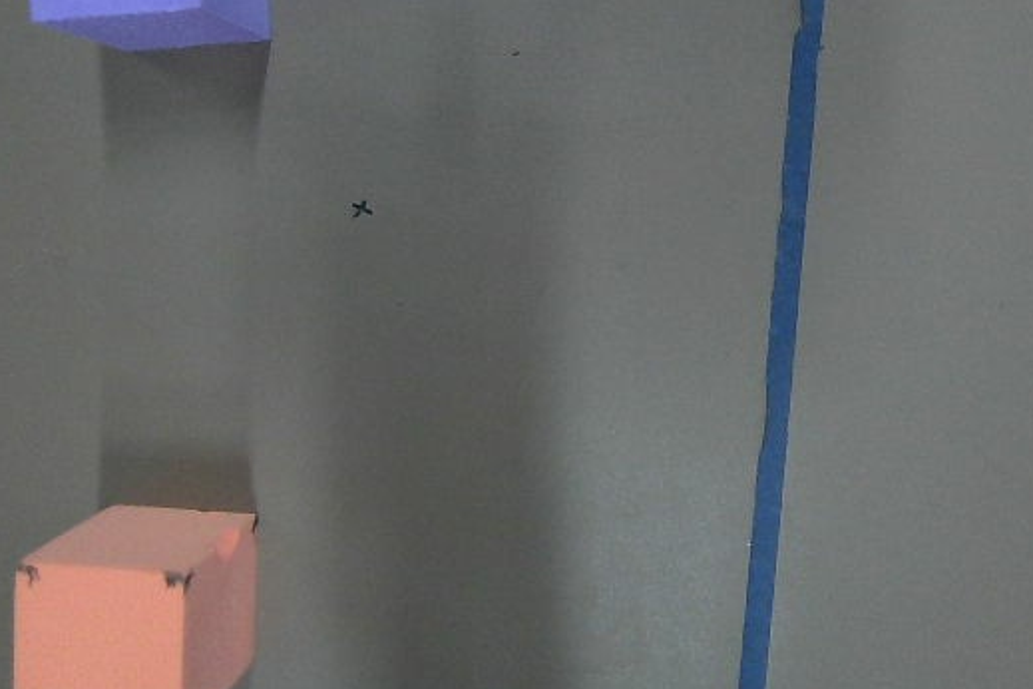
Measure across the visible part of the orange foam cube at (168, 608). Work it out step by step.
True size ≈ 8.4 cm
Edge pixels: (14, 608), (253, 608)
Apparent size = 253 - 14 = 239 px
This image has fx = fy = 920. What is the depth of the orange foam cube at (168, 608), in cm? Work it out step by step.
Depth = focal length * true size / apparent size = 920 * 8.4 / 239 = 32.3 cm
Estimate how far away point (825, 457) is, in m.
0.351
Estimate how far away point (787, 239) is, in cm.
34.9
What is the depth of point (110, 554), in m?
0.318
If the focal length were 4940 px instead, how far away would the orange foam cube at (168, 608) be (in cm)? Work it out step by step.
Depth = focal length * true size / apparent size = 4940 * 8.4 / 239 = 173.6 cm
